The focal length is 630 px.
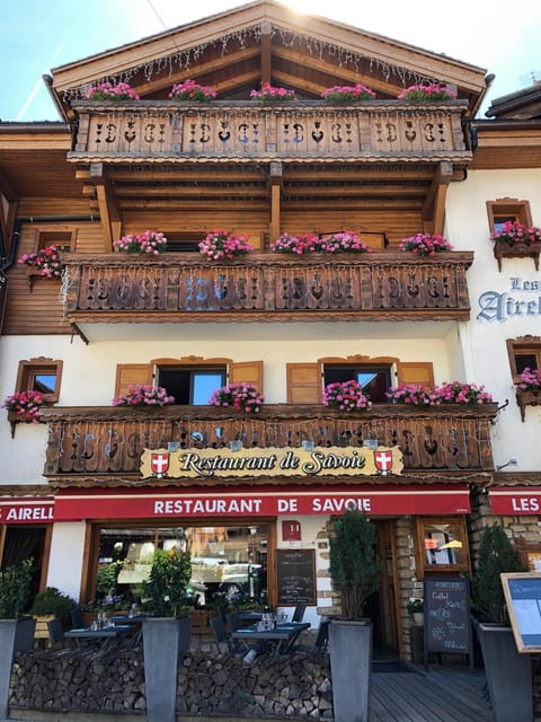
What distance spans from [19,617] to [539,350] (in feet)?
34.8

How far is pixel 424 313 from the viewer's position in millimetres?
12352

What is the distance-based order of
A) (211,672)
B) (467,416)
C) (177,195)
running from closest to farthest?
(211,672), (467,416), (177,195)

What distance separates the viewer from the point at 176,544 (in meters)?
12.4

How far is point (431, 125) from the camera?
13141mm

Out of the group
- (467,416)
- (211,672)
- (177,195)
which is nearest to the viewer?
(211,672)

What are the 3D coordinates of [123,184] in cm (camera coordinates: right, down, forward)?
(-320, -384, 1363)

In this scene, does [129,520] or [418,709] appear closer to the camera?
[418,709]

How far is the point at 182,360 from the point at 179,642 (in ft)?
22.0

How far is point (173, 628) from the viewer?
766 centimetres

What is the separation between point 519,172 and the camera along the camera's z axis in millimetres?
13930

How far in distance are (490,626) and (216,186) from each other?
10.2m

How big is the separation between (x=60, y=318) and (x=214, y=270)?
3.66 meters

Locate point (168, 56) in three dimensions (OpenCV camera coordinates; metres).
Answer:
(-2.26, -6.74, 13.90)

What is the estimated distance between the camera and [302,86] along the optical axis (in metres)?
14.9

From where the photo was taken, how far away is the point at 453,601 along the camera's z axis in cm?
1070

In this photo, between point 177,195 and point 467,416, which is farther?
point 177,195

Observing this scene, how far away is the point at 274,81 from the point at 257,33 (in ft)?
4.08

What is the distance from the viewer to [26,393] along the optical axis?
12727 millimetres

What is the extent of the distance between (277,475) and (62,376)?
17.2ft

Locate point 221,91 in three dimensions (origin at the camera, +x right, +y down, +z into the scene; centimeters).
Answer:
(-117, -640, 1491)

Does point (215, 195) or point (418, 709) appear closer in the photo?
point (418, 709)

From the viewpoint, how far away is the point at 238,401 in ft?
38.7
